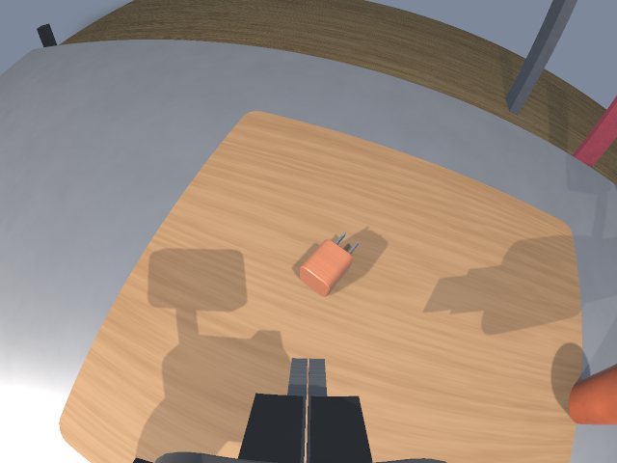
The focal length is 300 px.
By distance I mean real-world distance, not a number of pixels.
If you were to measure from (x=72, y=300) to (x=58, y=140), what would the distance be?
0.257 meters

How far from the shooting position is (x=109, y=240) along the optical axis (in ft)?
0.777

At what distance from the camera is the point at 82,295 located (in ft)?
0.680

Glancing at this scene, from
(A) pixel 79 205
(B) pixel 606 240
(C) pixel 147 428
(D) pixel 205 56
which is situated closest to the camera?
(C) pixel 147 428

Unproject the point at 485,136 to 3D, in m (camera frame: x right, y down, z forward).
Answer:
(0.243, -0.131, 0.354)

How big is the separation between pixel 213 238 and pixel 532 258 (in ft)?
1.032

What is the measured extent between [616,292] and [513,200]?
0.202 m

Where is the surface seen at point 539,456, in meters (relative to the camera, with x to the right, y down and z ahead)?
(0.197, 0.192, 0.153)

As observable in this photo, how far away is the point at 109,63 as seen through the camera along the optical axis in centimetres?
41.9

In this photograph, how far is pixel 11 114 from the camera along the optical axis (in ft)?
1.150

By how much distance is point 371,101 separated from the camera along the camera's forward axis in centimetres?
36.5

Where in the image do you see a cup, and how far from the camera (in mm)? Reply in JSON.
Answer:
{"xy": [595, 398], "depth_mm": 144}

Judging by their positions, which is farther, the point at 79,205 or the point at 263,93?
the point at 263,93

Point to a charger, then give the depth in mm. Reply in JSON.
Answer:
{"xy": [327, 266], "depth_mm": 209}

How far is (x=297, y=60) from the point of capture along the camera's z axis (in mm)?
415

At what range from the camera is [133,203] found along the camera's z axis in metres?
0.260

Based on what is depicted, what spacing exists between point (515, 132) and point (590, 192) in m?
0.161

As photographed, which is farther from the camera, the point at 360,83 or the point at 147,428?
the point at 360,83

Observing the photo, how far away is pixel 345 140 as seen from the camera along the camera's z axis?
319 mm
